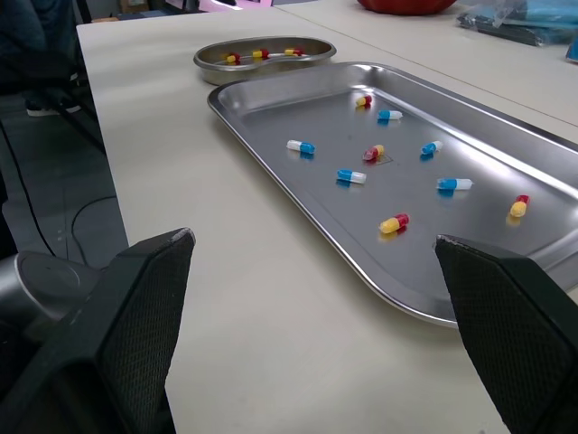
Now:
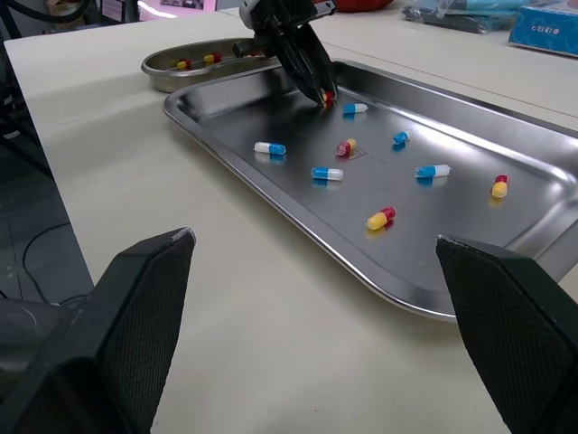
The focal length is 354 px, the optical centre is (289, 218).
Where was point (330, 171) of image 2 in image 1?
[353, 174]
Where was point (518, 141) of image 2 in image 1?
[549, 163]
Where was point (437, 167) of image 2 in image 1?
[459, 181]
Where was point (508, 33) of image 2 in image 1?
[566, 47]
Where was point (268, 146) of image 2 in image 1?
[300, 144]
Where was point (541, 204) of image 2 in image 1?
[560, 227]
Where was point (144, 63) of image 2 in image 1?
[197, 56]
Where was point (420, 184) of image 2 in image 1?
[440, 196]
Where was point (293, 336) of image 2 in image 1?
[295, 320]
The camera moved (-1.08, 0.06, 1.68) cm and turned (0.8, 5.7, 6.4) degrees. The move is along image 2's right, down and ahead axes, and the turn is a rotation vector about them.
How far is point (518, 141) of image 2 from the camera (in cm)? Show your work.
Same point in image 1: (549, 163)
Lens distortion: small
With the camera's turn undone = (549, 163) rotated by (-0.8, -5.7, -6.4) degrees = (491, 146)
Parallax in x = 491 - 518 = -27 px
Pixels from centre = 491 - 289 = 202 px
Depth = (focal length × move right - pixels from centre × move ahead) / parallax = (354 × (-1.08) - 202 × 1.68) / (-27) = (-382.32 - 339.36) / (-27) = -721.68 / (-27) = 26.7 cm
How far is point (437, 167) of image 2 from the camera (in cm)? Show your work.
Same point in image 1: (459, 181)
Lens distortion: small
With the camera's turn undone = (459, 181) rotated by (-0.8, -5.7, -6.4) degrees = (413, 171)
Parallax in x = 413 - 437 = -24 px
Pixels from centre = 413 - 289 = 124 px
Depth = (focal length × move right - pixels from centre × move ahead) / parallax = (354 × (-1.08) - 124 × 1.68) / (-24) = (-382.32 - 208.32) / (-24) = -590.64 / (-24) = 24.6 cm
